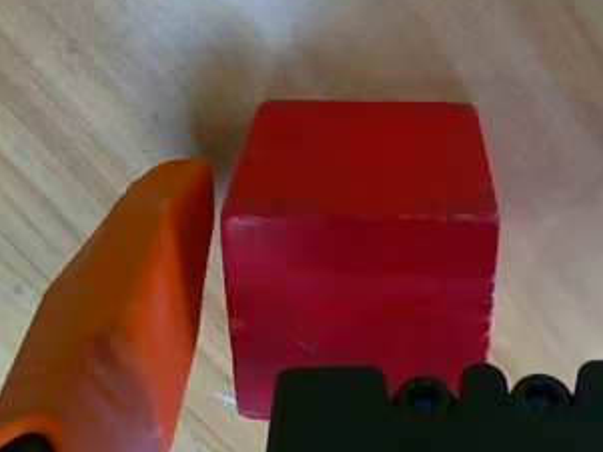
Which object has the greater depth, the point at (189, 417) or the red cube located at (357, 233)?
The point at (189, 417).

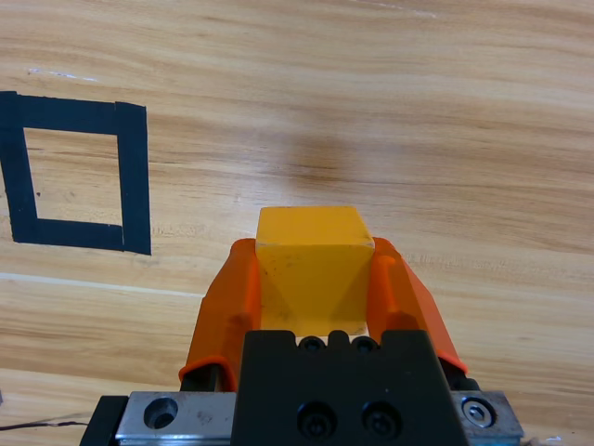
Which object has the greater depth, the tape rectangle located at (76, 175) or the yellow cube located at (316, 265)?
The tape rectangle.

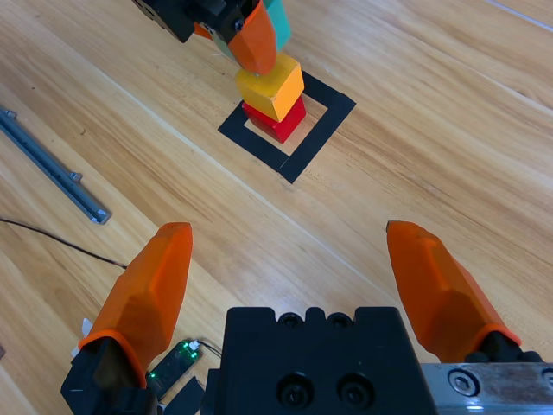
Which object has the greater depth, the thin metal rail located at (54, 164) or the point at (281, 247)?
The thin metal rail located at (54, 164).

